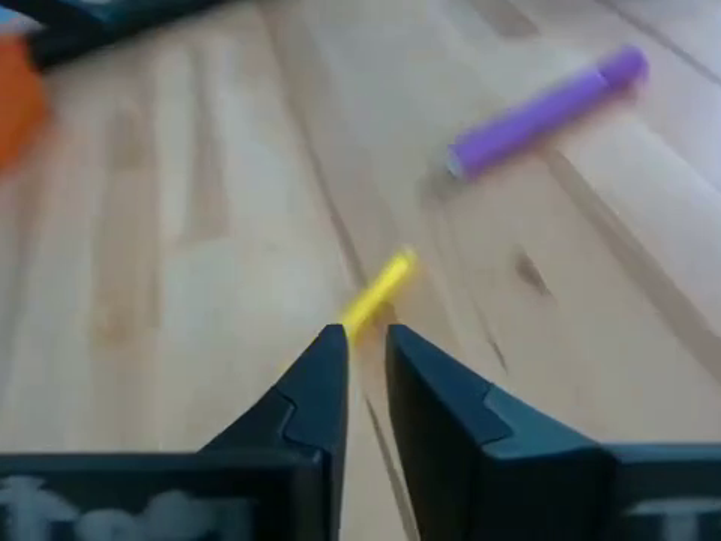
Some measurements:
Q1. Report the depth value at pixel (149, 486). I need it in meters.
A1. 0.034 m, roughly.

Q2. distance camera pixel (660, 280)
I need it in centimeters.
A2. Depth: 20.6 cm.

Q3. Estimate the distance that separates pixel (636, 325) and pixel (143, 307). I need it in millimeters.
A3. It comes to 227 mm.

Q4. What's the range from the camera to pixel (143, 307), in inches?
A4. I'd say 9.8 in.

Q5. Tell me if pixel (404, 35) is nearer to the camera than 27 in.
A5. yes

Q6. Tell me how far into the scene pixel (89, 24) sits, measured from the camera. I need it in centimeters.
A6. 41.8 cm.

